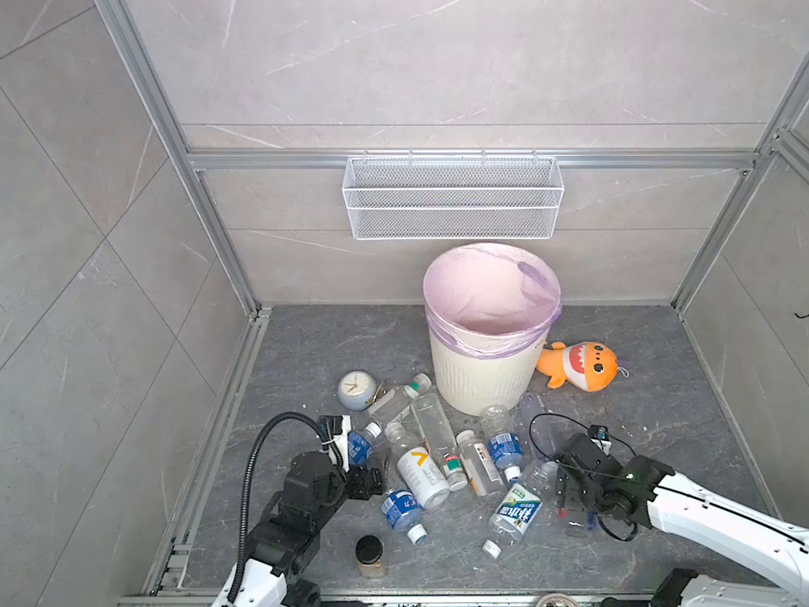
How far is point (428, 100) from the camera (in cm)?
85.2
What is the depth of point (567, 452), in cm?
67.2
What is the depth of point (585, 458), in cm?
65.5
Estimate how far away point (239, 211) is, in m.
1.04
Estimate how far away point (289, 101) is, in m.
0.85
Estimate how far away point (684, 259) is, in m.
1.15
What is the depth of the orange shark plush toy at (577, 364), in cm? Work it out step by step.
Edge pixels: (576, 388), (578, 341)
Real span ≈ 10.7 cm
Span in the image = √((578 − 576)² + (388 − 341)²) = 47 px
Focal length ≈ 450 px
Depth = focal length × real span ÷ span in the image = 450 × 10.7 ÷ 47 = 102.4 cm
